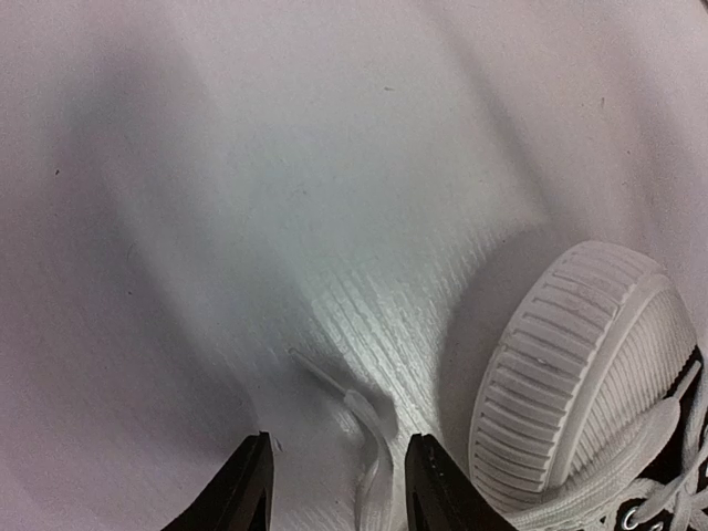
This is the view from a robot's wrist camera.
camera range to the toe cap at (575, 376): 7.3 centimeters
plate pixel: plate not found
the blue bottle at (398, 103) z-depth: blue bottle not visible
direct distance the spot at (133, 24)–the spot at (460, 503): 14.4 centimeters
